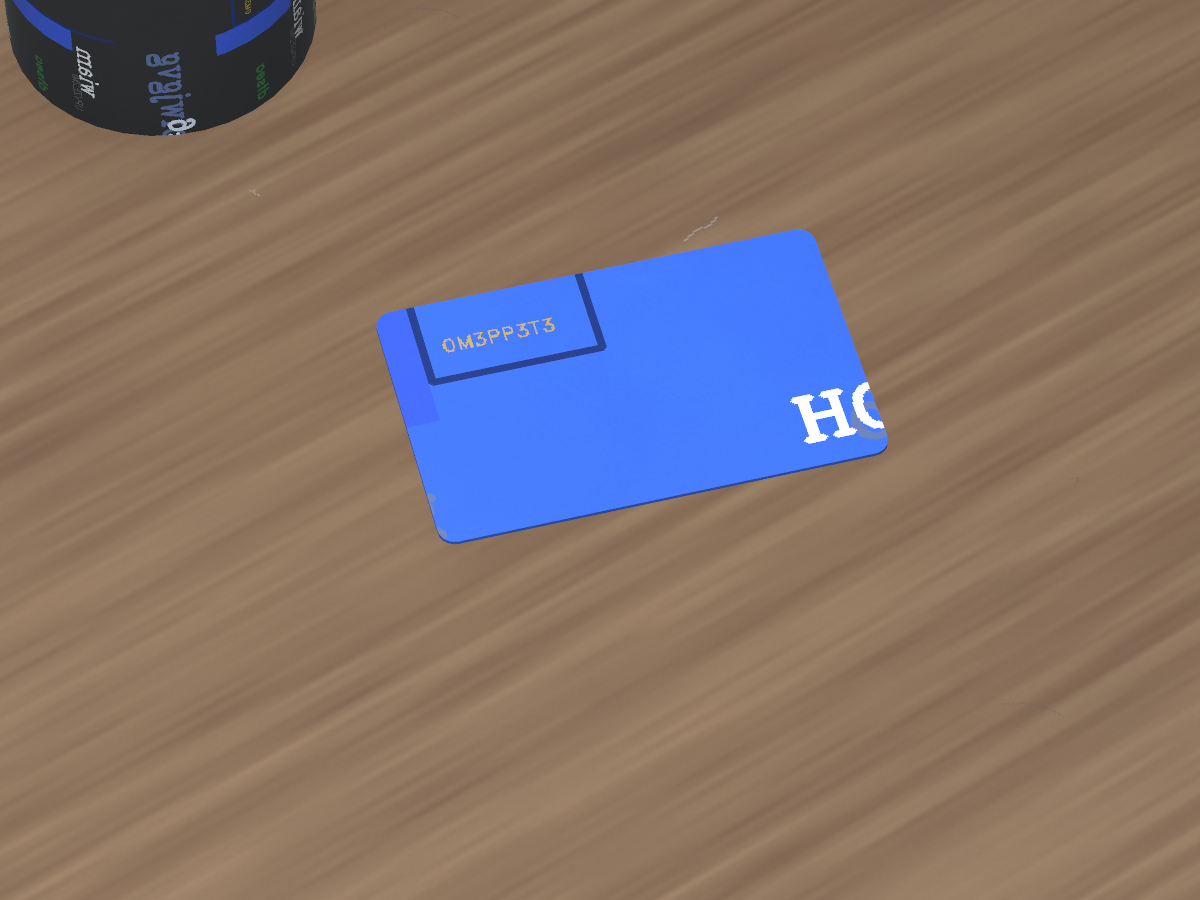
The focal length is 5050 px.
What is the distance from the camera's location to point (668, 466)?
0.933 meters

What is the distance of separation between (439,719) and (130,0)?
14.8 centimetres

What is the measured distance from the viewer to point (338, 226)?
0.965 meters

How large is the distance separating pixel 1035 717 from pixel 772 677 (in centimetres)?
4.8

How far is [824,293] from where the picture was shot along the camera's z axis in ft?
3.139

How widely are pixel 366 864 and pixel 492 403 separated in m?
0.101

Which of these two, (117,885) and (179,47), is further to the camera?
(179,47)

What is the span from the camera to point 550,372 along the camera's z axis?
945 millimetres

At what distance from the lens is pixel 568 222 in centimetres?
96.7

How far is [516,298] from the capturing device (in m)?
0.955

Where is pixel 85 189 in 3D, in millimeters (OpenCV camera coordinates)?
(-99, -50, 970)

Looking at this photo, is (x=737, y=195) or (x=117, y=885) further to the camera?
(x=737, y=195)

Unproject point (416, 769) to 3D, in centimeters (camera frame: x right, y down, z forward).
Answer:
(-3.3, 5.7, 89.5)

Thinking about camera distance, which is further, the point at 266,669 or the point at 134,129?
the point at 134,129

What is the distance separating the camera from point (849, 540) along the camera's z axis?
0.925 metres

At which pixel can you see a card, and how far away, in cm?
[629,386], 94.4 cm

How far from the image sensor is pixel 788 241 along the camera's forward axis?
964 mm

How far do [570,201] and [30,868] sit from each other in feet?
0.578
